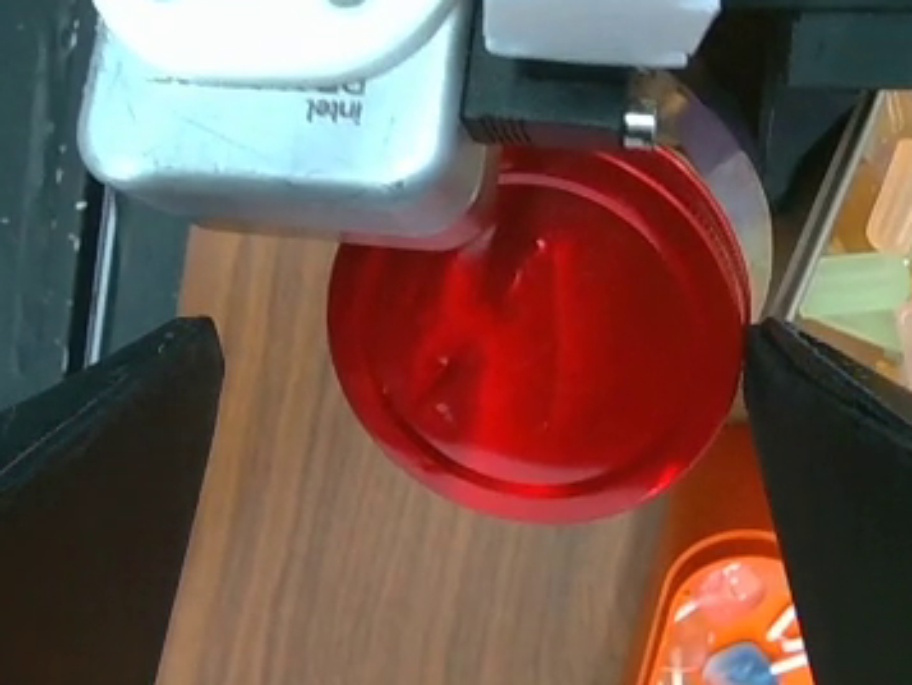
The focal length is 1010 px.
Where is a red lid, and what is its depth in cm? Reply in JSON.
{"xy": [542, 369], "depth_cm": 14.7}
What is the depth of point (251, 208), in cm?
10.7
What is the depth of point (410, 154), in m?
0.097
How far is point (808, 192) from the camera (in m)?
0.219
